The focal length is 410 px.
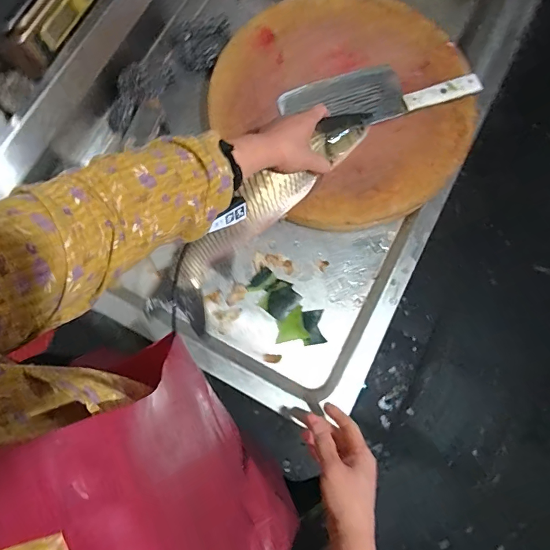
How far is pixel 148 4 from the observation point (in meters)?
0.64

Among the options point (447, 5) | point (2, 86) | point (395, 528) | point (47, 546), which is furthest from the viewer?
point (395, 528)

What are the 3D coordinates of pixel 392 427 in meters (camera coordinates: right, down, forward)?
(0.374, 0.485, 1.372)

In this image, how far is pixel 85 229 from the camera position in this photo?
0.30 metres

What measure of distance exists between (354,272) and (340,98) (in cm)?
27.7

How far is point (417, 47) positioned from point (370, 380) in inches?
39.82

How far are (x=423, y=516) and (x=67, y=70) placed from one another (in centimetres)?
147.7

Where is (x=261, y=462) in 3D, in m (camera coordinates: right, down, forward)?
(-0.035, 0.447, 1.007)

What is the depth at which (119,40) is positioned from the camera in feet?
1.98

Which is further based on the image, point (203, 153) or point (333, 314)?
point (333, 314)

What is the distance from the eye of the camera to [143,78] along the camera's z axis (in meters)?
0.65

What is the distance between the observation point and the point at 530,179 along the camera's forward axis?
1.77m

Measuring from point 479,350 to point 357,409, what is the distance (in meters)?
0.45

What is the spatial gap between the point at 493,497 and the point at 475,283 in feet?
2.22

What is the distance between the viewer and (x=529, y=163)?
179.1 cm

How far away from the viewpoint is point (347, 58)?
685 mm

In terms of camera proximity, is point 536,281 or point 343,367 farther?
point 536,281

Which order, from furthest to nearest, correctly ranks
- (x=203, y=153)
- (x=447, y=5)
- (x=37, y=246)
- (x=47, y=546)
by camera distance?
1. (x=447, y=5)
2. (x=203, y=153)
3. (x=37, y=246)
4. (x=47, y=546)

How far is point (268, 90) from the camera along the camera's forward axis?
661 mm

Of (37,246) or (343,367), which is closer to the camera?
(37,246)

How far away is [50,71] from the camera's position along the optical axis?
0.56 metres

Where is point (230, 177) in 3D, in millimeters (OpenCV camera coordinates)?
(-49, -105, 442)

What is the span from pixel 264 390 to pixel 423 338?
951 millimetres
